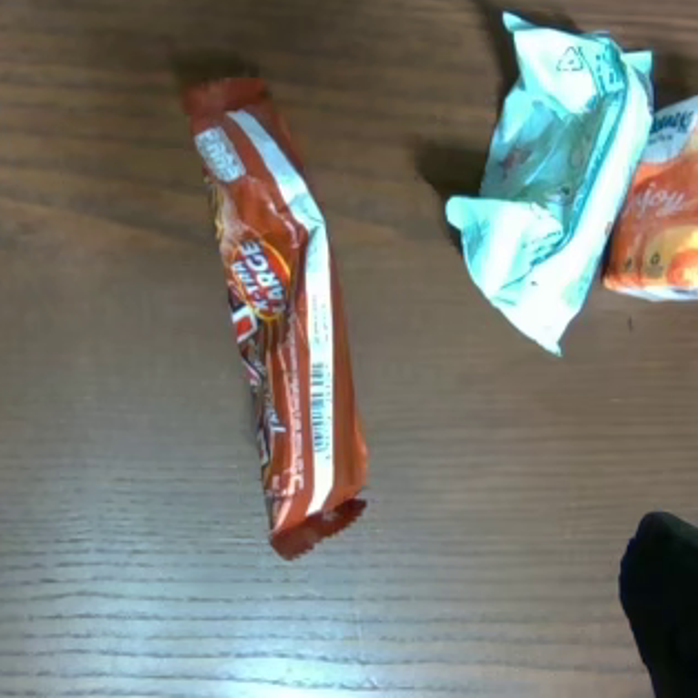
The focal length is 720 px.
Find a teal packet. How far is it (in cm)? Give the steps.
Location: (575, 118)
Endpoints: (504, 312), (588, 34)
Span in pixels = sqrt((588 - 504)^2 + (312 - 34)^2) = 290 px
True span: about 10.3 cm
Depth = focal length * true span / span in pixels = 720 * 10.3 / 290 = 25.6 cm
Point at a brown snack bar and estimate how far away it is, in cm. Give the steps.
Location: (280, 273)
Endpoints: (238, 78), (328, 535)
Span in pixels = sqrt((328 - 238)^2 + (535 - 78)^2) = 466 px
True span: about 16.6 cm
Depth = focal length * true span / span in pixels = 720 * 16.6 / 466 = 25.6 cm
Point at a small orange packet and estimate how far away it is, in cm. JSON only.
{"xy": [683, 251], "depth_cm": 24.8}
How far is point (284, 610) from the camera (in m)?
0.280
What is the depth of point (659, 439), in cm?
29.6
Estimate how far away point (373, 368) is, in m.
0.285
